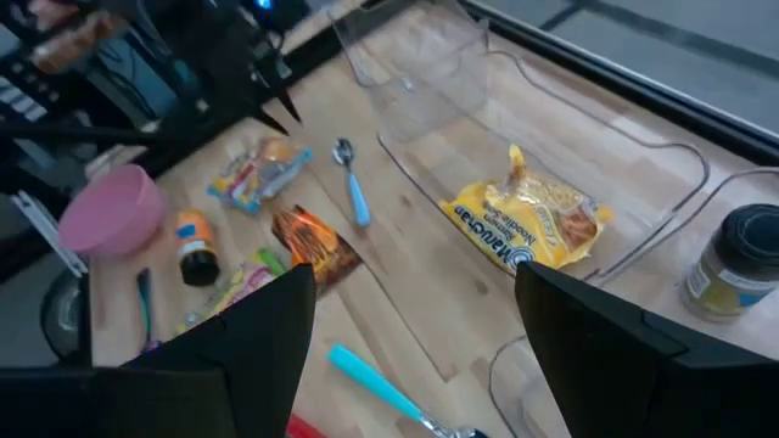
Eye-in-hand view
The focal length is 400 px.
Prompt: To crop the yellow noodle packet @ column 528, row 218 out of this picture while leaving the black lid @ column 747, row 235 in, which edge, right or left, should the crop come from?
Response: Left.

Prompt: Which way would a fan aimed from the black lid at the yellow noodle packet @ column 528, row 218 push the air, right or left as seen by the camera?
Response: Left.

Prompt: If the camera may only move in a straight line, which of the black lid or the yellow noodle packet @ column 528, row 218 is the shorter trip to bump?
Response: The black lid.

